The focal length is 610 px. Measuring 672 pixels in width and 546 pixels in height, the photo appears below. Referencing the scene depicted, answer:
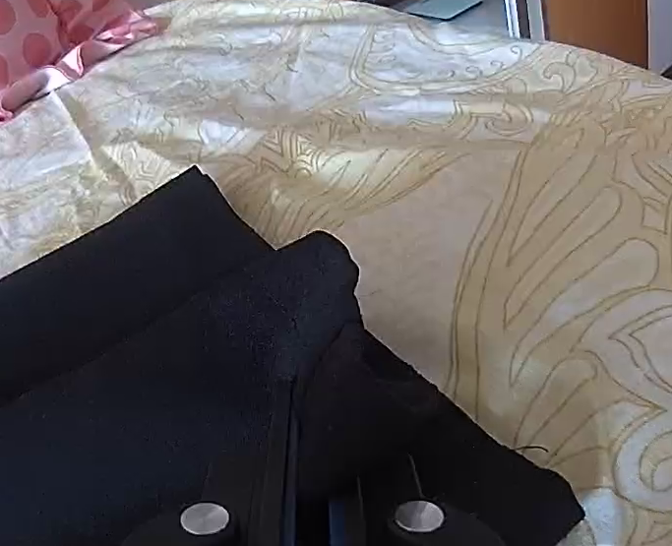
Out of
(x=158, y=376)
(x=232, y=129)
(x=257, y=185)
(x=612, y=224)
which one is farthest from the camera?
(x=232, y=129)

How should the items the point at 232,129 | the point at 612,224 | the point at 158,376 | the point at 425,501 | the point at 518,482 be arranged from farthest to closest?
the point at 232,129 → the point at 612,224 → the point at 158,376 → the point at 518,482 → the point at 425,501

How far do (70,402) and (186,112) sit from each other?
17.1 centimetres

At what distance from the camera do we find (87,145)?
27.6 cm

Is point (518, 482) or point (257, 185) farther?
point (257, 185)

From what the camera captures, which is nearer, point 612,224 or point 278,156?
point 612,224

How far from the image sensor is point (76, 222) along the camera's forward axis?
0.742 feet

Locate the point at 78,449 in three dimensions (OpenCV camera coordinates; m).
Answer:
(-0.059, 0.041, 0.127)

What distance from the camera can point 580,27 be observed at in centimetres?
131.9

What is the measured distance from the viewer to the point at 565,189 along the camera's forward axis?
17.2 cm

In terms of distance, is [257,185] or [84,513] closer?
[84,513]

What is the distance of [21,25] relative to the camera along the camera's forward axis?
14.08 inches

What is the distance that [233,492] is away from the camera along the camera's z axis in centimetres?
8.5

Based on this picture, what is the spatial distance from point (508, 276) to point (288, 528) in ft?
0.320

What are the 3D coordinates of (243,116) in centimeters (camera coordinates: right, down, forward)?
(-4.0, -6.7, 25.4)

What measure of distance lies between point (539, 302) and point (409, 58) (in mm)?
154

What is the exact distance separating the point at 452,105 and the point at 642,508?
0.164 metres

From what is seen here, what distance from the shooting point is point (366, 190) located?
0.641 ft

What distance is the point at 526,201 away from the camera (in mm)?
173

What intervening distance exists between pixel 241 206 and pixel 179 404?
0.092 meters

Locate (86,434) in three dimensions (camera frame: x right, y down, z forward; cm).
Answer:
(-5.8, 3.8, 13.0)

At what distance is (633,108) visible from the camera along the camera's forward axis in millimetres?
195

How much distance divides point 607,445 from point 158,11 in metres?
0.419
